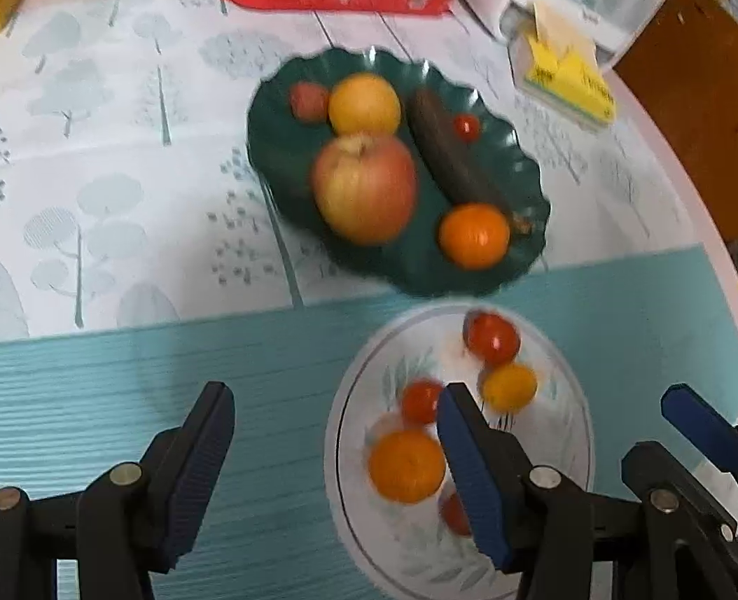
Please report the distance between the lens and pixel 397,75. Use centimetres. 34.8
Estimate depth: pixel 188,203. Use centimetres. 24.9
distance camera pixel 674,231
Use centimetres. 46.0
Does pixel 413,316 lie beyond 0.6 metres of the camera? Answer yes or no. No.
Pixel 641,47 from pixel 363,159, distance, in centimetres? 209.9
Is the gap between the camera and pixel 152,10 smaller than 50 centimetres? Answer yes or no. Yes.
